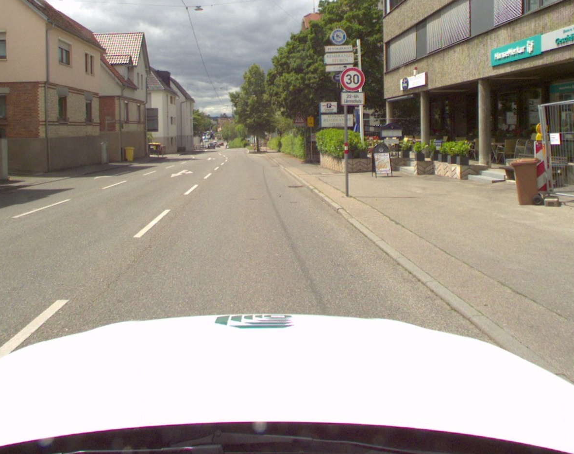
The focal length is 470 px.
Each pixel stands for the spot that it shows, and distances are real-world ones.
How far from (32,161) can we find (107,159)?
32.8 ft

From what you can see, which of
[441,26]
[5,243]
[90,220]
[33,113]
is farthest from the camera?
[33,113]

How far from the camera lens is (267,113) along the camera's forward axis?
2232 inches

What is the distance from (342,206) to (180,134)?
66.7 metres

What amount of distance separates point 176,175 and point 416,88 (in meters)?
11.5

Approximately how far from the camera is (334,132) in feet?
70.4

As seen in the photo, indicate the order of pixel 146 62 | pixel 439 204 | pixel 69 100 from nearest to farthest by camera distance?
pixel 439 204 < pixel 69 100 < pixel 146 62

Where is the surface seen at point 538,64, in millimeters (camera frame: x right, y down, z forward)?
(6482, -4182, 12248)

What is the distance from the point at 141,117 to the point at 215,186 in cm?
2953

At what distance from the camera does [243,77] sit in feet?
188

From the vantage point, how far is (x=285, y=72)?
91.9ft

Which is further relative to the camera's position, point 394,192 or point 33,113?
point 33,113

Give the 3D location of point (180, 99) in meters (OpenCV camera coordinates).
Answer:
(-17.15, -19.85, 71.86)

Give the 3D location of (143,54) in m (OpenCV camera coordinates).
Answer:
(-13.60, -15.82, 41.25)

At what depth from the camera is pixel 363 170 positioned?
64.2 feet

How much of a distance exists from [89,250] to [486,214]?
22.6 feet

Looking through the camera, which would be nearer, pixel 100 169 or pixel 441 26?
pixel 441 26

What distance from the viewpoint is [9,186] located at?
15436 millimetres

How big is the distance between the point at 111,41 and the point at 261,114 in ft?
71.1

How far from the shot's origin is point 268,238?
7628 mm

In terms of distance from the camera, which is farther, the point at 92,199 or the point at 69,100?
the point at 69,100

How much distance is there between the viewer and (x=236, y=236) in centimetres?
769

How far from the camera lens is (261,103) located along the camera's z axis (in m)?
57.8
